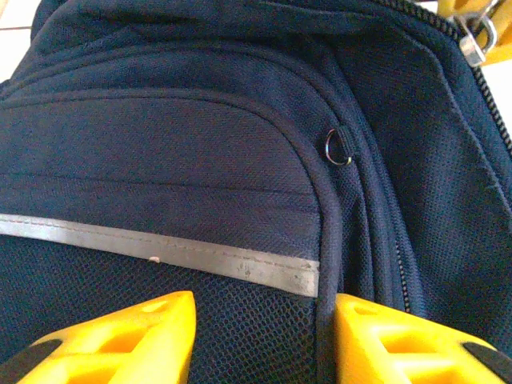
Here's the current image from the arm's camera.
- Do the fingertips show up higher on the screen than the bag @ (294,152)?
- No.
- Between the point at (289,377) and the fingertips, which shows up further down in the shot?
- The point at (289,377) is further down in the shot.
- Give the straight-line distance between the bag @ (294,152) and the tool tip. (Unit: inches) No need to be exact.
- The gap between the jaw tips and the bag @ (294,152) is about 2 inches.
